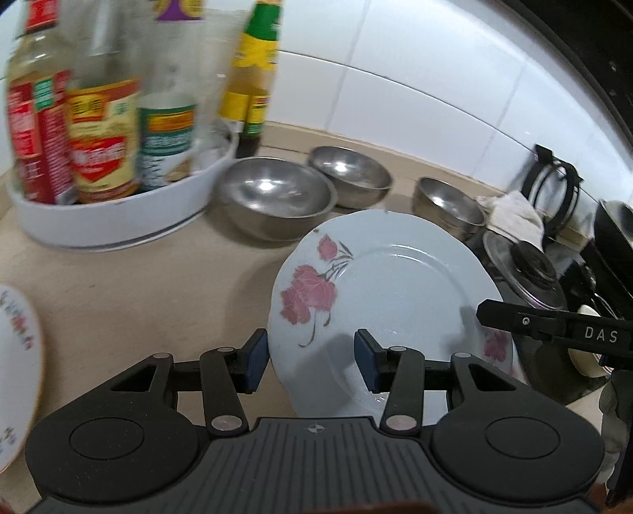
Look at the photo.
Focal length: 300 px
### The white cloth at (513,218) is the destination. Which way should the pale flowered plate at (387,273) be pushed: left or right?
right

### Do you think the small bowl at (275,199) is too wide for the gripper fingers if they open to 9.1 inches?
No.

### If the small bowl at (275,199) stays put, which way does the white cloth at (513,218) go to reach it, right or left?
left

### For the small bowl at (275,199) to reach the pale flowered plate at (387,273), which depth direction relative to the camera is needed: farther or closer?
closer

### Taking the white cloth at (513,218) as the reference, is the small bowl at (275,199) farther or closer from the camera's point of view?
closer

